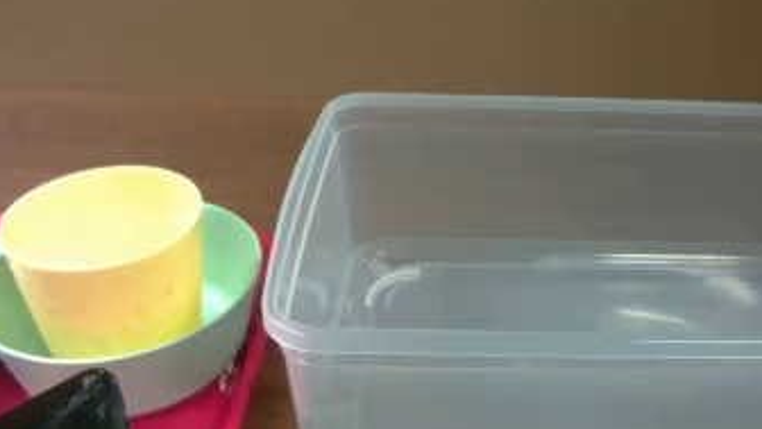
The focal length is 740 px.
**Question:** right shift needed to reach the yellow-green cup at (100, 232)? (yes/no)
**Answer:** No.

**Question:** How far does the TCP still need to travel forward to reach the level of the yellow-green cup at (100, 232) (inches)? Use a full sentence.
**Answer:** The axial distance from the jaws to the yellow-green cup at (100, 232) is 8.1 in.

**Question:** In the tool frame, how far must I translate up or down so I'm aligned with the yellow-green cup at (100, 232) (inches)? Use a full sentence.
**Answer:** The up/down move of the end effector in its own frame that lines it up with the yellow-green cup at (100, 232) is 4.0 in down.

